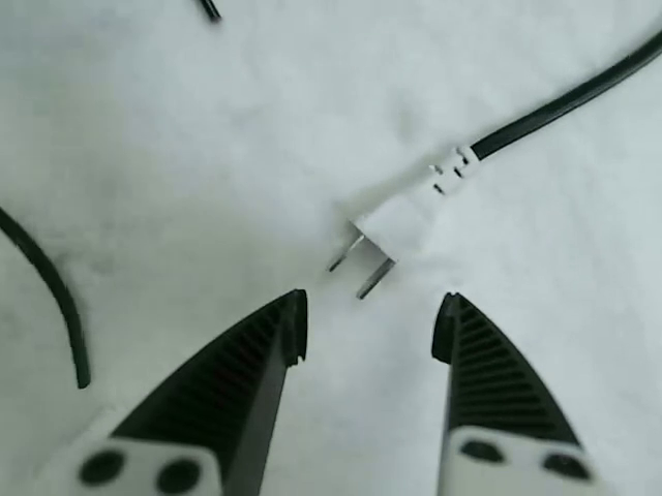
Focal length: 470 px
Looking at point (133, 196) and point (571, 52), the one further back is point (133, 196).
The straight-line distance between point (550, 26) and point (83, 473) is 14 centimetres.
The camera's distance to point (590, 147) comes out to 13 centimetres.
Judging by eye, point (550, 26) is 12 centimetres from the camera.
The camera is separated from point (392, 171) by 14 centimetres.
